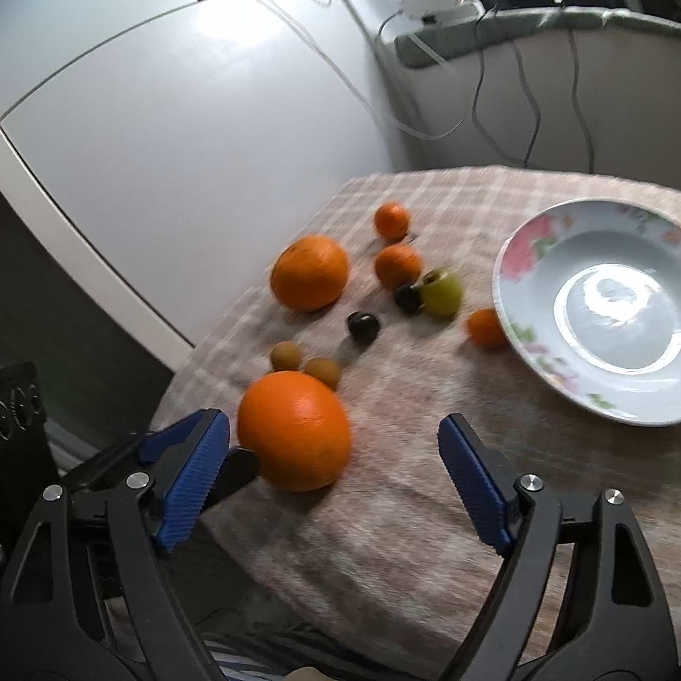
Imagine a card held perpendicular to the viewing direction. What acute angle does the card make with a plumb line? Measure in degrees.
42
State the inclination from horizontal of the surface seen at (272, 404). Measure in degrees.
13
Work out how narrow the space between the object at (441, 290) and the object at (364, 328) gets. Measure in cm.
3.5
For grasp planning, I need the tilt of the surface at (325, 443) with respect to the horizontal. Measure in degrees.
64
